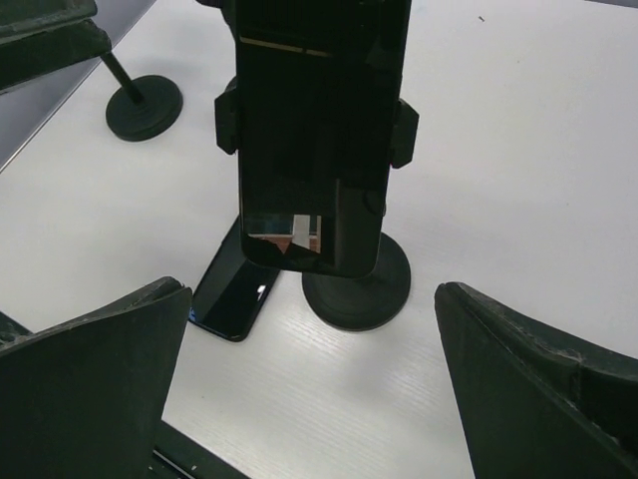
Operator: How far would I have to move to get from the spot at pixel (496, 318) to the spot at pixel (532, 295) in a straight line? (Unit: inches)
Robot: about 13.8 inches
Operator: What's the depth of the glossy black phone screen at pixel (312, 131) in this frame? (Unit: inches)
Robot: about 7.5 inches
